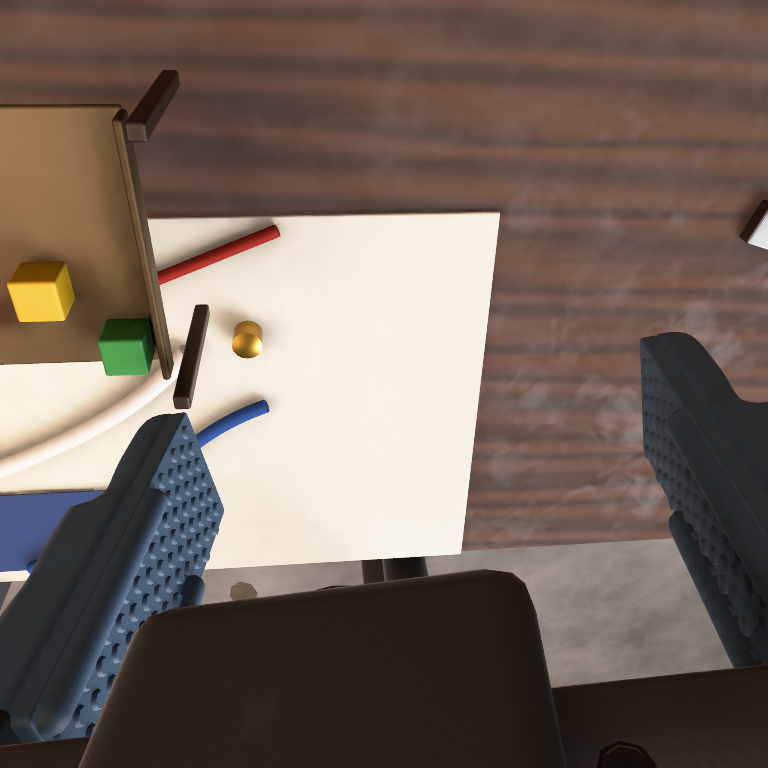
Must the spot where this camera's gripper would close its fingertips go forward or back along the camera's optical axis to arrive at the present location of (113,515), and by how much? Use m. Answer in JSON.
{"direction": "back", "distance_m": 0.031}

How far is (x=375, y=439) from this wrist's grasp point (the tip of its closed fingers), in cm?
51.7

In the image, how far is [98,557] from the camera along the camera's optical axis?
0.12 metres

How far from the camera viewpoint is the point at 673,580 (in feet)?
6.62

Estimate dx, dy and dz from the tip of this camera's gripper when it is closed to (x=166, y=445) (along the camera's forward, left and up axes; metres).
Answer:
(-0.012, 0.050, -0.002)

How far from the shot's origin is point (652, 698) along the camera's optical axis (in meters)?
0.07

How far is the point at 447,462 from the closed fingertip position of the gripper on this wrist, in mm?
547

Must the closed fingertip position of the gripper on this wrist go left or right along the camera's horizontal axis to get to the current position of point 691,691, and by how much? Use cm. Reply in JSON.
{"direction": "right", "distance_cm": 2.1}

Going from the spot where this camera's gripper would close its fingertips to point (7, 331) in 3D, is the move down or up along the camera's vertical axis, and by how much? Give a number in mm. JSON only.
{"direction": "up", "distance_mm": 42}

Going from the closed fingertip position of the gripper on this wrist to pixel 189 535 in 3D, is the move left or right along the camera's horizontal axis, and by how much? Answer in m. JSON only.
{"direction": "left", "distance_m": 0.047}

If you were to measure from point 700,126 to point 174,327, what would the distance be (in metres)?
0.43

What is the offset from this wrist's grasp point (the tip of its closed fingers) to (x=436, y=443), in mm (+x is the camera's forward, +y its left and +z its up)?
(525, -42, -46)

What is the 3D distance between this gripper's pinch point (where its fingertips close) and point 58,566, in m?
0.07

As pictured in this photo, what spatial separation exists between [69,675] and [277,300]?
1.633 ft

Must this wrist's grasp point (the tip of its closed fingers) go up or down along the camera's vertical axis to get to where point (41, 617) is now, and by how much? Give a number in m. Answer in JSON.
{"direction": "down", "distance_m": 0.024}

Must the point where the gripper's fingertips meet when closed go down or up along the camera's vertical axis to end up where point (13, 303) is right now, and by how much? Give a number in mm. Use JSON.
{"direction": "up", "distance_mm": 55}

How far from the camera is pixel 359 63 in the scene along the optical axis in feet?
1.62

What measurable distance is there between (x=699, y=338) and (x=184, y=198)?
45.3 cm

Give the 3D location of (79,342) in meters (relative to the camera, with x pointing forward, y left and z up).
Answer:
(0.455, 0.190, 0.026)

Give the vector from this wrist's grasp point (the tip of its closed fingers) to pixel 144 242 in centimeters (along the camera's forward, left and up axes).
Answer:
(23.8, 13.7, 8.7)
